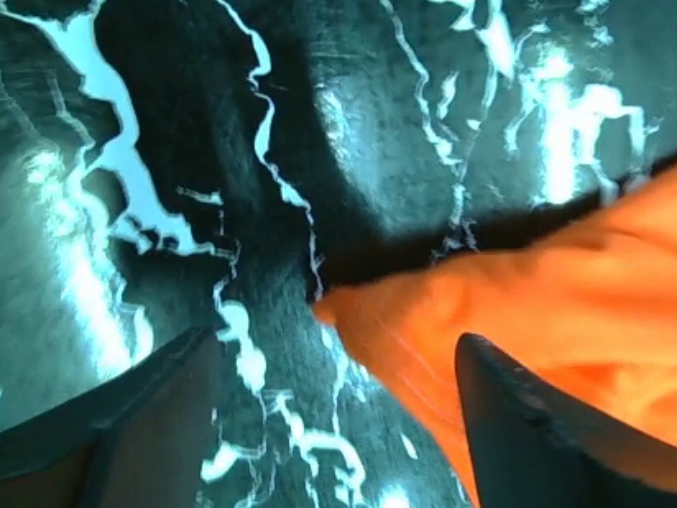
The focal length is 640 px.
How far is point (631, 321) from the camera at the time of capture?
19.0cm

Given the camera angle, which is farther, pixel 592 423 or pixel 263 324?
pixel 263 324

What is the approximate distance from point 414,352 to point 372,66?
7.5 centimetres

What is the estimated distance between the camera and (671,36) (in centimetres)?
18.0

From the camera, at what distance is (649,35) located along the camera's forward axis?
0.179 metres

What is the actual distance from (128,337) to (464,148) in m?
0.106

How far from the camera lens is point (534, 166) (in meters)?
0.185

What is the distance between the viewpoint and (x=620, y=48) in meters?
0.178

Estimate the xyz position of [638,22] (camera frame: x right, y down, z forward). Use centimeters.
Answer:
(8.3, -6.4, 17.7)

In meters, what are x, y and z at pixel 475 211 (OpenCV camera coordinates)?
(0.040, -0.012, 0.185)

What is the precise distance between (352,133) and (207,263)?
0.171ft

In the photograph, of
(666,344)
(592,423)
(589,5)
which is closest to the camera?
(592,423)

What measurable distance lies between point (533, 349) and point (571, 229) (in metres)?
0.038

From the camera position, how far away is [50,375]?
174 millimetres

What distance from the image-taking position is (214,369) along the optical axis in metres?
0.150

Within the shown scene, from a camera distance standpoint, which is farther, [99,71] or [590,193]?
[590,193]

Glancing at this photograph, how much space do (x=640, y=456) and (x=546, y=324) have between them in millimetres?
107

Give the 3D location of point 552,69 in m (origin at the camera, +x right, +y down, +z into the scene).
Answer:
(0.059, -0.051, 0.176)

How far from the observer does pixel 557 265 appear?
18.2cm

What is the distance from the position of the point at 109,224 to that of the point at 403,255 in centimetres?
8.0

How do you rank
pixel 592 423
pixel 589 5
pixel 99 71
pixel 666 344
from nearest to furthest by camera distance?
pixel 592 423 → pixel 99 71 → pixel 589 5 → pixel 666 344

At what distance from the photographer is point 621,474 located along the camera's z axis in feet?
0.225

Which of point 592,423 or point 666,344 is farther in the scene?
point 666,344
